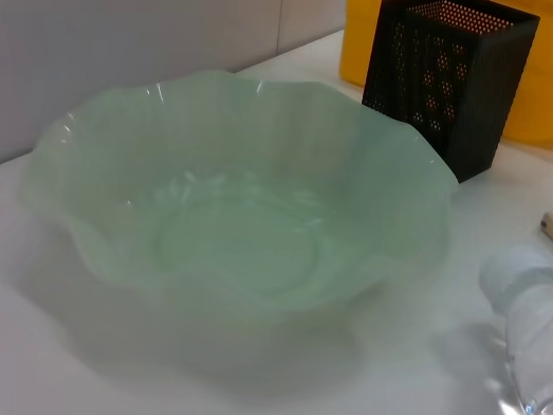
distance camera to pixel 15,30	38.2 cm
foreground pick, pixel 512,310 vs pixel 498,321	pixel 512,310
pixel 384,413 to pixel 20,352 dist	16.0 cm
which nearer pixel 384,413 vs pixel 106,128	pixel 384,413
Euclidean distance pixel 360,372 to pixel 15,30	27.8 cm
